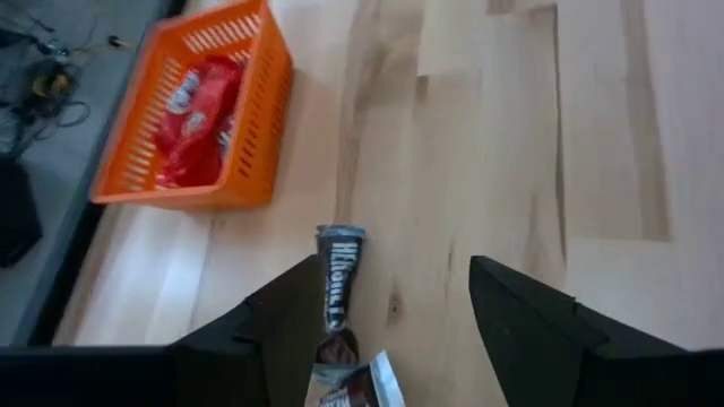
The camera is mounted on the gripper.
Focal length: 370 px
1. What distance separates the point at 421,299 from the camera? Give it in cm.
19.8 cm
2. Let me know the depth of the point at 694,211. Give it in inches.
6.6 in
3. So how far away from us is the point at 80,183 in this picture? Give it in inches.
12.8 in
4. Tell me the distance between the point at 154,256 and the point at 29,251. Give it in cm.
237.2 cm
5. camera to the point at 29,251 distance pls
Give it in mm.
1969 mm
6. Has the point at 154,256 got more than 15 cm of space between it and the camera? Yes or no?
Yes
